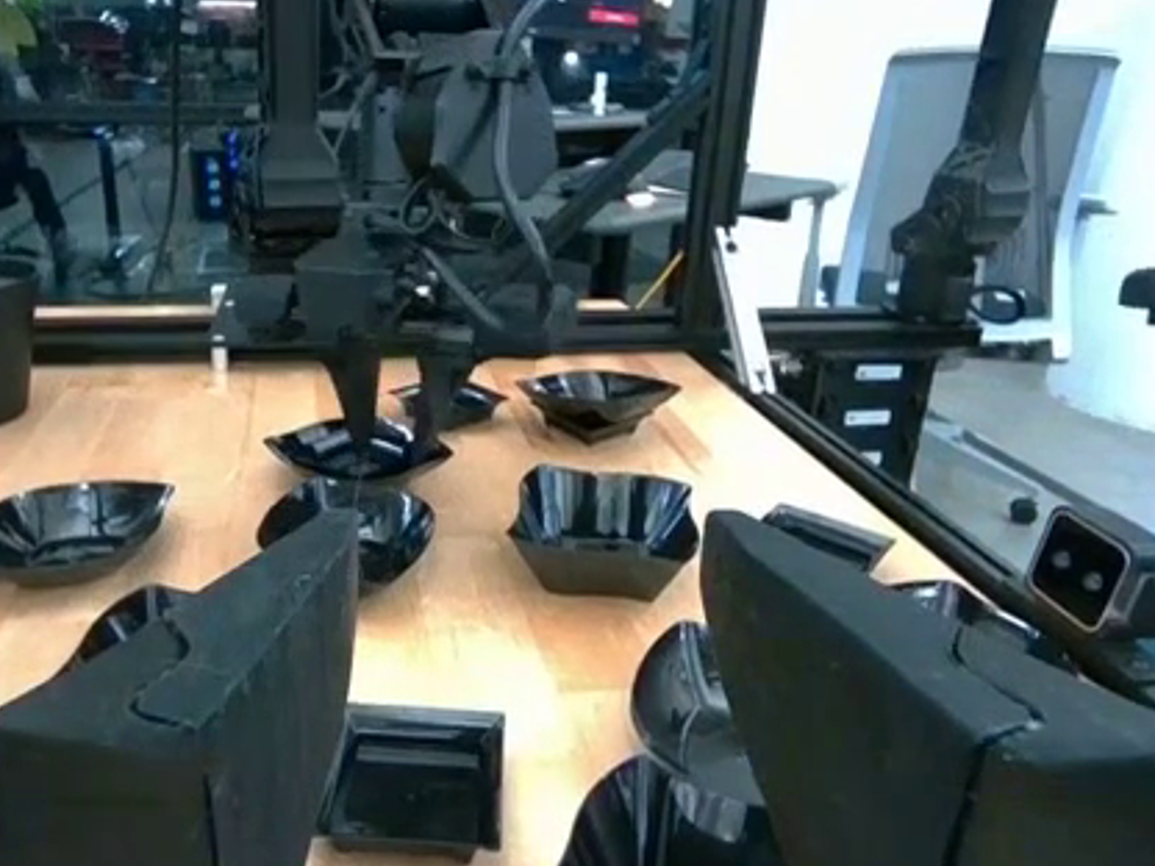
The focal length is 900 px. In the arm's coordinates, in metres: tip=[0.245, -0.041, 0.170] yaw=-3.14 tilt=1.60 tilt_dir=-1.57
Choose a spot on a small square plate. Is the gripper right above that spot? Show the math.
Small square plate: at (412, 778)
Where the gripper would land: below the image
Error right in the image ≈ -0.019 m
Error up in the image ≈ 0.157 m
Image right, in the arm's axes = (cos(yaw), sin(yaw)) = (cos(-3.14), sin(-3.14)) = (-1.000, -0.002)
Image up, in the arm's axes = (-sin(yaw), cos(yaw)) = (0.002, -1.000)
Move = error right × image right + error up × image up = -0.019 × (-1.000, -0.002) + 0.157 × (0.002, -1.000) = (0.019, -0.157) m
Target = tip + move = (0.245, -0.041) + (0.019, -0.157) = (0.264, -0.198) m
Distance to move = √(0.019² + (-0.157)²) = 0.158 m
Lined up (within 0.02 m)? 0.158 ≥ 0.02, so no
